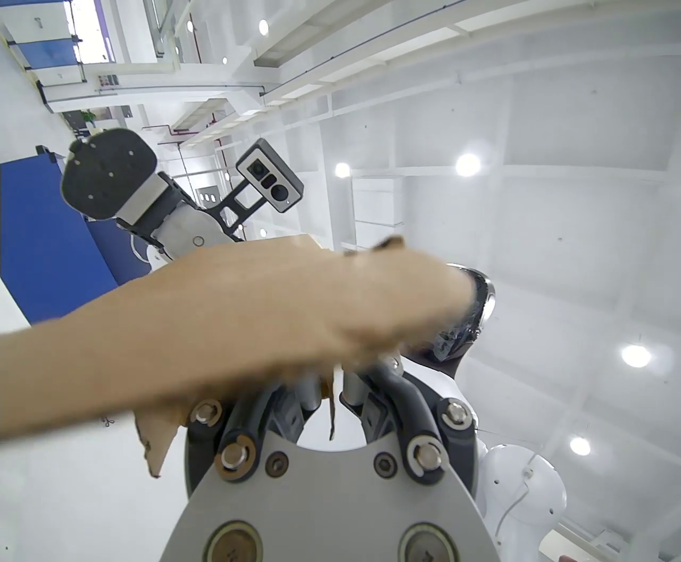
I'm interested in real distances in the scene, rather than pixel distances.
[INFO] straight-line distance the point at (546, 170) to the point at (439, 60): 2.82 m.
[INFO] the point at (423, 218) depth value: 5.63 m.
[INFO] sensor-to-point at (439, 60) distance: 4.52 m.
[INFO] more distant: the point at (546, 170) or the point at (342, 55): The point at (342, 55).
[INFO] nearer of the point at (453, 68) and the point at (507, 27): The point at (507, 27).
